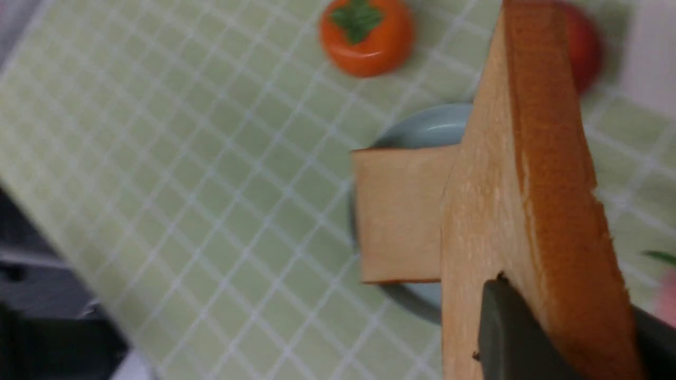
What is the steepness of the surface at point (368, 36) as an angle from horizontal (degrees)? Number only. 6
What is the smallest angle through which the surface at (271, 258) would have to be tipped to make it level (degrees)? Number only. 0
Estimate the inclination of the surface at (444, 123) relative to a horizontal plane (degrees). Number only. 28
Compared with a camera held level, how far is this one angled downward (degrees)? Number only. 59
